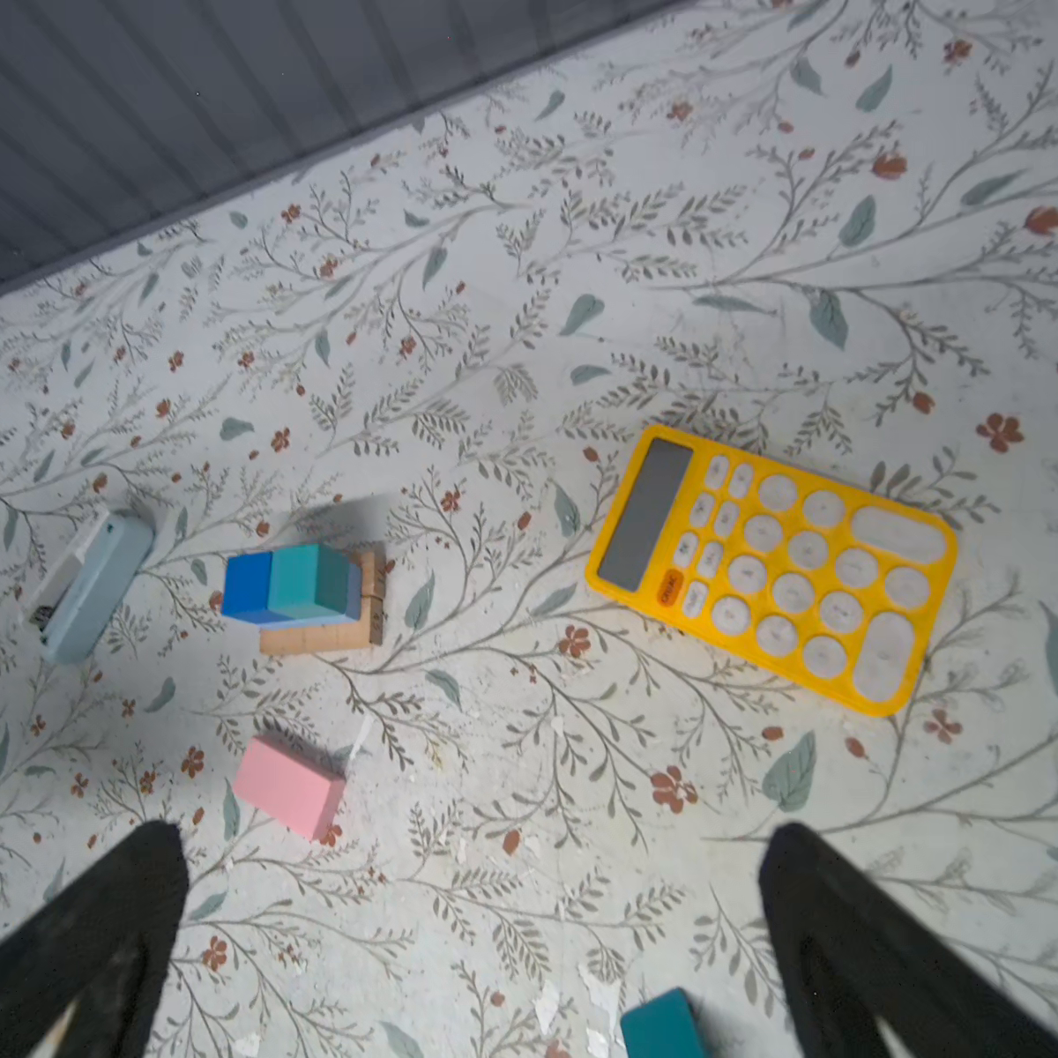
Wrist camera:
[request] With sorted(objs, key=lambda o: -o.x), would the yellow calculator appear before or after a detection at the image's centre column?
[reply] before
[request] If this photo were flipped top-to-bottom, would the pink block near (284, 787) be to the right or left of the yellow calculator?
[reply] left
